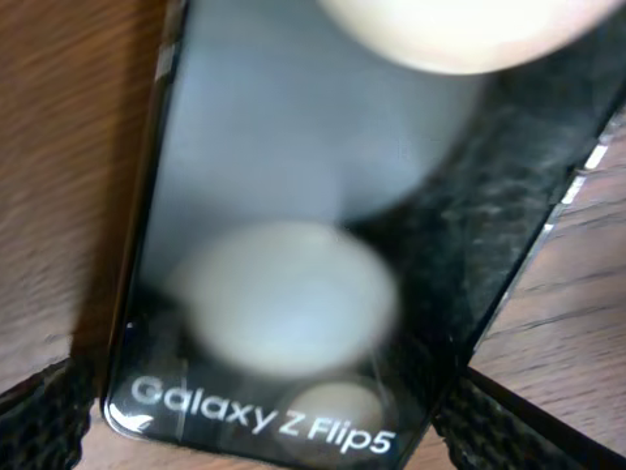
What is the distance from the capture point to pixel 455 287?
81mm

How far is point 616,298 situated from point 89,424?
11.8 cm

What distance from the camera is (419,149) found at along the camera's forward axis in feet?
0.230

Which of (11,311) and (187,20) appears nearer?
(187,20)

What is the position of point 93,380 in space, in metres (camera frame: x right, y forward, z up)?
(-0.049, 0.091, -0.033)

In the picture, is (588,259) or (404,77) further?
(588,259)

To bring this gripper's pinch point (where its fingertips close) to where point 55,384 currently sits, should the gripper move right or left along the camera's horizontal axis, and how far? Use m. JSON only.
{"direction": "left", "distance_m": 0.039}

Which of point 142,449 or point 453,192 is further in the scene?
point 142,449

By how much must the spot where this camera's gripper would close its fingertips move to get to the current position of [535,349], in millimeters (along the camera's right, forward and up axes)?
(59, 3, 9)

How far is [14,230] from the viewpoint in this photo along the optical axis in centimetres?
7.7

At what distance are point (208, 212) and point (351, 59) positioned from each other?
0.109 ft

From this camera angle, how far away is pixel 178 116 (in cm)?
6.4

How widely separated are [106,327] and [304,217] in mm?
50

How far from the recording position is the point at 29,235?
7.7 cm

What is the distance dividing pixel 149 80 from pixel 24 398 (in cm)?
5.9

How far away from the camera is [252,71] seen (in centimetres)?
6.3

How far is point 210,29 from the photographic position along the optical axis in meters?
0.060

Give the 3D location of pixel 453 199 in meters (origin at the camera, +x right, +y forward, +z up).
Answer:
(0.024, 0.074, 0.006)

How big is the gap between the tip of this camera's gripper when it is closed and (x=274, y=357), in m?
0.016

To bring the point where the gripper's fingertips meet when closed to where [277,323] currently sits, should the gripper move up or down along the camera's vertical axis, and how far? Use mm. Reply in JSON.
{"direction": "up", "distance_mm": 17}

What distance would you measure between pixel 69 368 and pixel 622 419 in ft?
0.423

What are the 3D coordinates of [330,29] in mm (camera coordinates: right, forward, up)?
(2, 62, 30)

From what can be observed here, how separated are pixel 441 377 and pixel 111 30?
89 mm

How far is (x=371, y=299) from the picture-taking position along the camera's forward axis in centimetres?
8.0

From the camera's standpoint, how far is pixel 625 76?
2.75 inches
